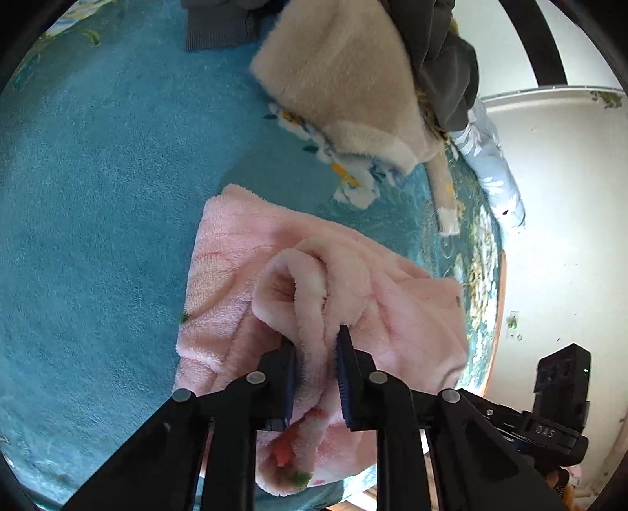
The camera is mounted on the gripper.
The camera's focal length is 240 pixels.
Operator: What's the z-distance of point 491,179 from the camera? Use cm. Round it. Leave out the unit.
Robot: 60
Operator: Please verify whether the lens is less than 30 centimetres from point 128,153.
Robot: yes
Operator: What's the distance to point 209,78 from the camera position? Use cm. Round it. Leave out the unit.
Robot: 16
